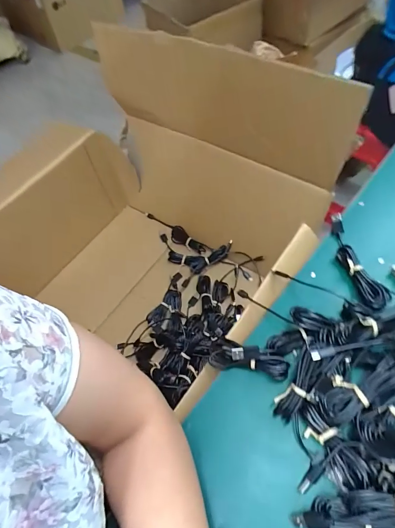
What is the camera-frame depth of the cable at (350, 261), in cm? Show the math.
Opposite edges: (330, 223), (385, 307)
Real size across the view ~ 13.2 cm
Apparent size = sqrt((385 - 330)**2 + (307 - 223)**2) = 100 px
Focal length ~ 330 px
Distance from the camera = focal length * real size / apparent size = 330 * 13.2 / 100 = 43.6 cm
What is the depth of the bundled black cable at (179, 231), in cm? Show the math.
Opposite edges: (147, 213), (204, 253)
Real size across the view ~ 16.7 cm
Apparent size = sqrt((204 - 147)**2 + (253 - 213)**2) = 70 px
Distance from the camera = focal length * real size / apparent size = 330 * 16.7 / 70 = 78.7 cm
